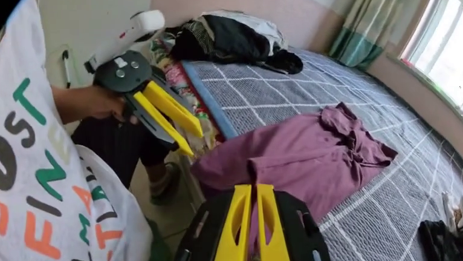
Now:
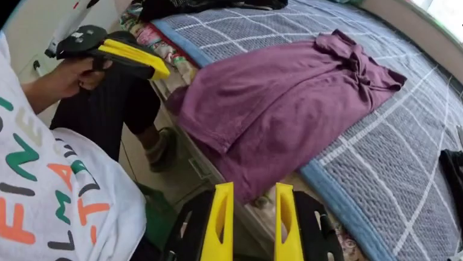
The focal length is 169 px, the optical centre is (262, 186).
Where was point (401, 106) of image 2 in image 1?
[388, 181]
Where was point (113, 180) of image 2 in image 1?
[127, 211]
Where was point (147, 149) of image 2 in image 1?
[152, 181]
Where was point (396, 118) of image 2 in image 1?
[381, 193]
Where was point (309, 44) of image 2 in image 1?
[315, 118]
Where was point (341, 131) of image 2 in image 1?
[330, 208]
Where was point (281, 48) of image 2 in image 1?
[291, 122]
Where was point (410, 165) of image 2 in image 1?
[387, 237]
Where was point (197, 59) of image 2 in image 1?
[218, 120]
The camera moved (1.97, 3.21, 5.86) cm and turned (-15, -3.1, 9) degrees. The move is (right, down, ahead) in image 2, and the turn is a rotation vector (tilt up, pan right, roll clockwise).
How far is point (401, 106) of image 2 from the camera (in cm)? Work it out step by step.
Same point in image 1: (388, 181)
Lens distortion: too large to triangulate
Estimated depth ≈ 37.5 cm
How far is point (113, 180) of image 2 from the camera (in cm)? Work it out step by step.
Same point in image 1: (127, 211)
Lens distortion: too large to triangulate
Estimated depth ≈ 24.8 cm
